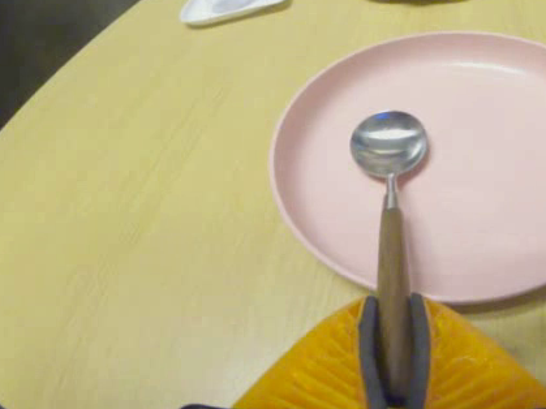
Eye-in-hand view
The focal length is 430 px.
Which has the larger distance to the camera, the spoon at <390, 171> or point <239, 126>? point <239, 126>
What is the depth value of the pink plate at <520, 171>? 20.4 cm
Tell me: the round yellow wooden table at <116, 223> or point <532, 142>, which is nearer the camera? point <532, 142>
How far away from the viewer does point <439, 202> sit? 21.2 cm
Tell me how far into the scene point <194, 354> sits, measured from the camera. 20.1 cm
